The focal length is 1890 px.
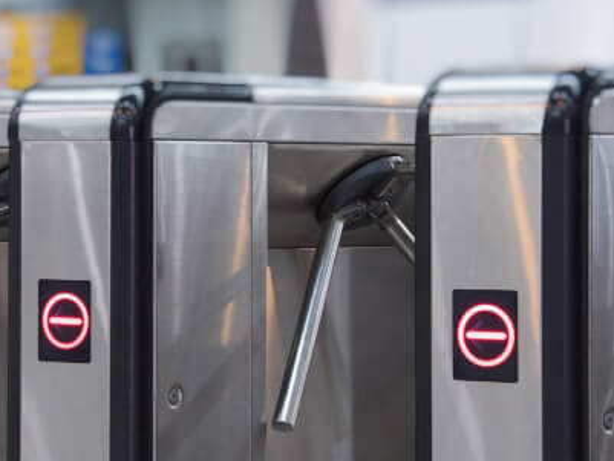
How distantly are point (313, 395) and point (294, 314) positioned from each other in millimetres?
180

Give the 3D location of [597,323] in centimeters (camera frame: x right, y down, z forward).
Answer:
(39, 12, 258)

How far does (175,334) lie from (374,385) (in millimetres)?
913

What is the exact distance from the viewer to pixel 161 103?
3.02m

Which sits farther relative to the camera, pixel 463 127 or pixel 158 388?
pixel 158 388

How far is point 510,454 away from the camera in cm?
258

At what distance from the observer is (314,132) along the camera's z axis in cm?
326

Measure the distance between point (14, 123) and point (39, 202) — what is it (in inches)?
5.6

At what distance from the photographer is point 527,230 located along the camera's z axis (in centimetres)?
254

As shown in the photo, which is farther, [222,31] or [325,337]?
[222,31]

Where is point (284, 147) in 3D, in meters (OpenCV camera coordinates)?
(-0.04, -0.14, 3.26)

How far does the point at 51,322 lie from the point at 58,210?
0.18 meters

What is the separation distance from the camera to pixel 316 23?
244 inches

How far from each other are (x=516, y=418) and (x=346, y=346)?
4.21ft

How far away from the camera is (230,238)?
10.3 feet

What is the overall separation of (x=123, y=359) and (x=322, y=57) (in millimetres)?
3227

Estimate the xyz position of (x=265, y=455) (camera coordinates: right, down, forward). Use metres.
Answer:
(-0.08, 0.41, 3.50)

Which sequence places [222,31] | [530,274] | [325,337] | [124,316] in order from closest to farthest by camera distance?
[530,274] → [124,316] → [325,337] → [222,31]

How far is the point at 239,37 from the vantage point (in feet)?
20.7

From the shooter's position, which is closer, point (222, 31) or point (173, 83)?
point (173, 83)

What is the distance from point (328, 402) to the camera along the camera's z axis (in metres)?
3.82

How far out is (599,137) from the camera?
255 cm

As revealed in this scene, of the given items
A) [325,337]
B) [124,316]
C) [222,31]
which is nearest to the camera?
[124,316]
